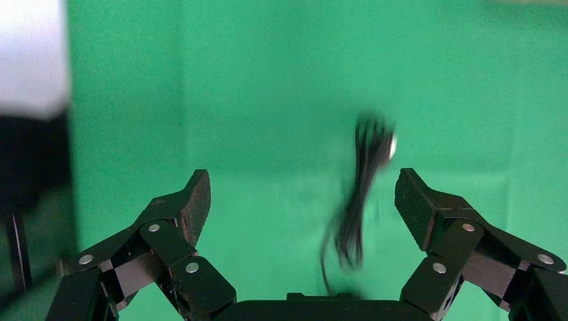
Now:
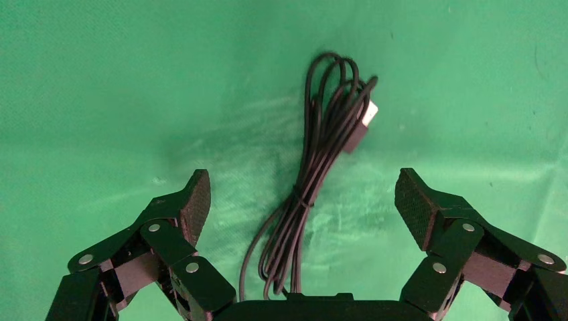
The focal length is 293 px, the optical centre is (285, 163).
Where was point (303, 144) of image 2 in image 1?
[351, 168]
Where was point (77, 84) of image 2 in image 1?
[239, 146]
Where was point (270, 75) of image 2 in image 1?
[332, 134]
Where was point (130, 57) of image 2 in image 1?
[265, 131]
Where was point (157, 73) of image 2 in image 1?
[277, 137]
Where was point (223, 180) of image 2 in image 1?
[310, 191]
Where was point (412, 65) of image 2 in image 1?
[403, 123]
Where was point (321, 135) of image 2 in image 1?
[360, 162]
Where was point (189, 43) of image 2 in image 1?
[292, 122]
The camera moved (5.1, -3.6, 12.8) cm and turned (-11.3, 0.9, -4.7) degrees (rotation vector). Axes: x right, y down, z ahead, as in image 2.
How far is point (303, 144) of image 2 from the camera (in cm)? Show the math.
Same point in image 1: (351, 168)
Lens distortion: small
Without the rotation = (351, 168) rotated by (11.3, -0.9, 4.7) degrees = (349, 115)
Parallax in x = 349 - 303 = 46 px
Pixels from centre = 349 - 285 = 64 px
Depth = (focal length * move right - pixels from centre * move ahead) / parallax = (293 * 5.1 - 64 * 12.8) / 46 = (1494.3 - 819.2) / 46 = 675.1 / 46 = 14.7 cm
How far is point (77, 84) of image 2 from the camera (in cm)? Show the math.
Same point in image 1: (239, 146)
Lens distortion: small
Without the rotation = (239, 146) rotated by (11.3, -0.9, 4.7) degrees = (237, 82)
Parallax in x = 237 - 77 = 160 px
Pixels from centre = 237 - 285 = -48 px
Depth = (focal length * move right - pixels from centre * move ahead) / parallax = (293 * 5.1 - (-48) * 12.8) / 160 = (1494.3 - (-614.4)) / 160 = 2108.7 / 160 = 13.2 cm
